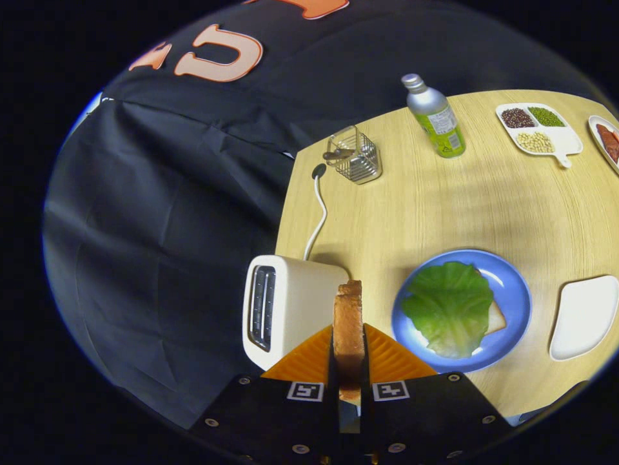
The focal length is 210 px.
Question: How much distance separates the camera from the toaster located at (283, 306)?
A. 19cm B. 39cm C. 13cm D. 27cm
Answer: D

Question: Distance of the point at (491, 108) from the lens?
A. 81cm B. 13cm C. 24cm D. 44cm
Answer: C

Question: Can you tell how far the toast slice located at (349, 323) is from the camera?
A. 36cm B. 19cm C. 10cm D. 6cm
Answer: C

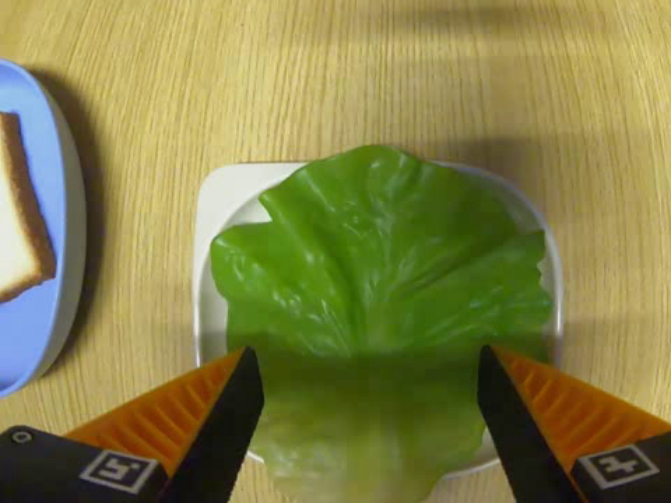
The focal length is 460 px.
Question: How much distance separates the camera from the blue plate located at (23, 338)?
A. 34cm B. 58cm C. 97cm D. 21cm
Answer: D

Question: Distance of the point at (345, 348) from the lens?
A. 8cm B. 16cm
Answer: B

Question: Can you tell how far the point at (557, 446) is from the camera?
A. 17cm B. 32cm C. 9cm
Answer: C

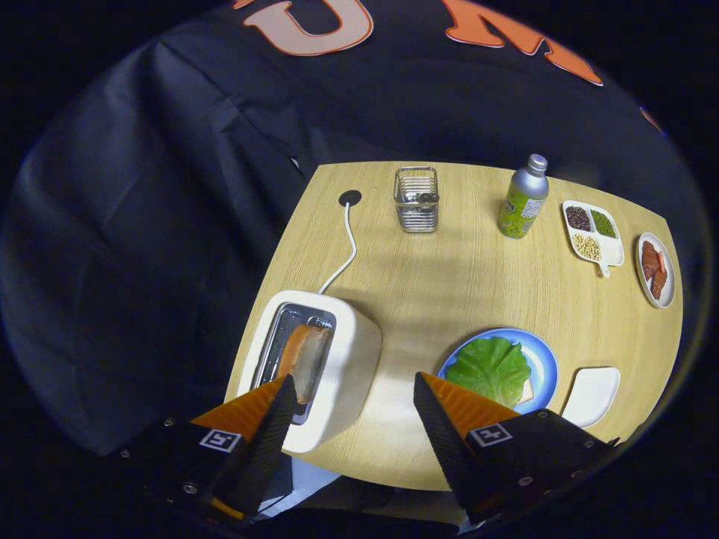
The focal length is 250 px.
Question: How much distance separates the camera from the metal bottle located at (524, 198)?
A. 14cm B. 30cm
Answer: B

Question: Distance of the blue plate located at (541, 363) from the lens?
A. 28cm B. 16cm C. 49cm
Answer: A

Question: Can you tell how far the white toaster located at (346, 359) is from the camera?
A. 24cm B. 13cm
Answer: A

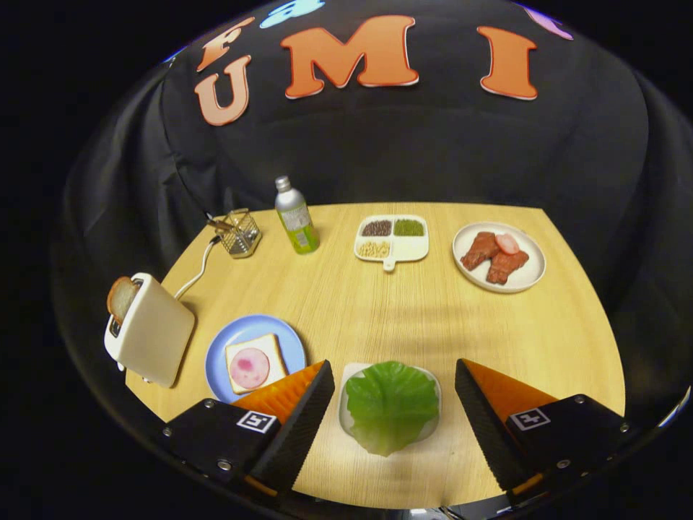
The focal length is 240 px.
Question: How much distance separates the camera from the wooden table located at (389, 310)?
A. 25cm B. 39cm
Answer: B

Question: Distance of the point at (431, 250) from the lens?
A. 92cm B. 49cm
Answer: B

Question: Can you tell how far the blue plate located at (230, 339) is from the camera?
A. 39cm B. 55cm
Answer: A

